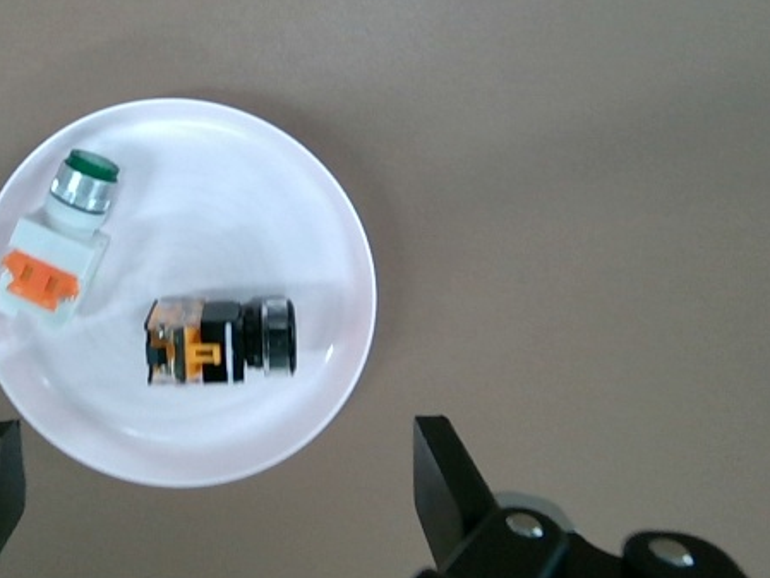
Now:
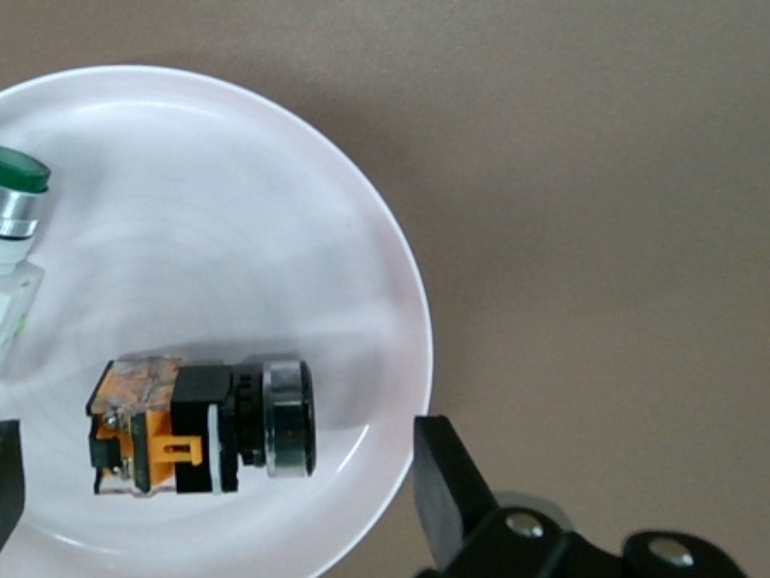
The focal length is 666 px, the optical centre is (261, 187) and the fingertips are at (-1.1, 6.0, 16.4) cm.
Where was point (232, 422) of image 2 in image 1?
[241, 336]
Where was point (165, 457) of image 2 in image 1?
[196, 359]
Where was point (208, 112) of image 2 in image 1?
[226, 129]
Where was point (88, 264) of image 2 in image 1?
[141, 233]
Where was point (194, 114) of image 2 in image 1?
[217, 130]
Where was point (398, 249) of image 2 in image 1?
[355, 228]
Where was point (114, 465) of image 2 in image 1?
[161, 363]
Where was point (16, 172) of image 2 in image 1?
[97, 168]
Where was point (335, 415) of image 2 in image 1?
[311, 340]
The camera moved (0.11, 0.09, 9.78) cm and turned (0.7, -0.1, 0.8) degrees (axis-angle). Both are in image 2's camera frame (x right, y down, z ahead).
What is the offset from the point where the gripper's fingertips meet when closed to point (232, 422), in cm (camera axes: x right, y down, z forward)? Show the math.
In image 1: (241, 336)
Lens distortion: small
Without the rotation = (241, 336) rotated by (-0.7, 0.1, -0.8) degrees = (244, 345)
Parallax in y = 345 − 422 = -77 px
Pixels from centre = 345 − 187 = 158 px
Depth = (focal length × move down − pixels from centre × move ahead) ÷ parallax = (666 × 0.09 − 158 × 9.78) ÷ (-77) = (59.94 − 1545.24) ÷ (-77) = -1485.3 ÷ (-77) = 19.3 cm
Right of the camera = (x − centre x) × depth ÷ focal length = (232 − 261) × 19.3 ÷ 666 = -0.8 cm
Down from the camera = (y − centre y) × depth ÷ focal length = (422 − 187) × 19.3 ÷ 666 = 6.8 cm
From the fingertips = (right, down, depth) − fingertips = (-0.8, 6.8, 19.3) − (-1.1, 6.0, 16.4) = (0.3, 0.8, 2.9) cm
Between the fingers? no
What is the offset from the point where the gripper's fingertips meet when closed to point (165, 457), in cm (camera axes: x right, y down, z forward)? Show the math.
In image 1: (196, 359)
Lens distortion: small
Without the rotation = (196, 359) rotated by (-0.7, 0.1, -0.8) degrees = (199, 369)
Parallax in y = 369 − 457 = -88 px
Pixels from centre = 369 − 187 = 182 px
Depth = (focal length × move down − pixels from centre × move ahead) ÷ parallax = (666 × 0.09 − 182 × 9.78) ÷ (-88) = (59.94 − 1779.96) ÷ (-88) = -1720.02 ÷ (-88) = 19.5 cm
Right of the camera = (x − centre x) × depth ÷ focal length = (165 − 261) × 19.5 ÷ 666 = -2.8 cm
Down from the camera = (y − centre y) × depth ÷ focal length = (457 − 187) × 19.5 ÷ 666 = 7.9 cm
From the fingertips = (right, down, depth) − fingertips = (-2.8, 7.9, 19.5) − (-1.1, 6.0, 16.4) = (-1.7, 1.9, 3.1) cm
Between the fingers? no
